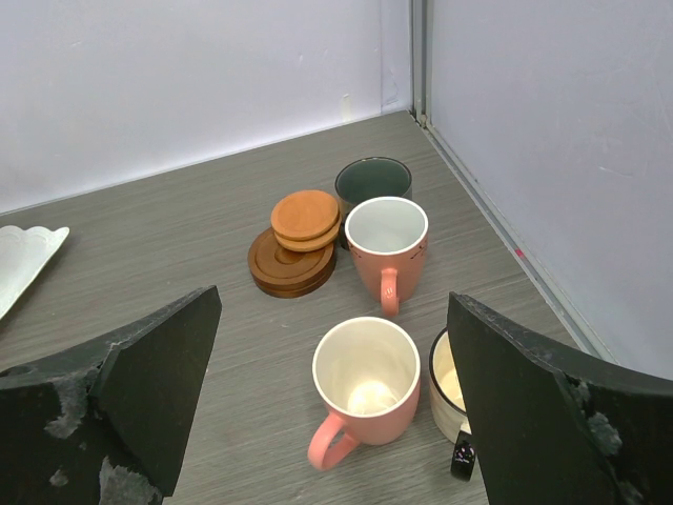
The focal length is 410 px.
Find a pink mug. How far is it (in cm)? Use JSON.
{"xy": [365, 360], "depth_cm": 36.3}
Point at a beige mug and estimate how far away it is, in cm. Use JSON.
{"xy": [447, 404], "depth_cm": 31.0}
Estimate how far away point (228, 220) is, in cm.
60.6
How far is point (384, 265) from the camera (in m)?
0.397
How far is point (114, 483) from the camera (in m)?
0.083
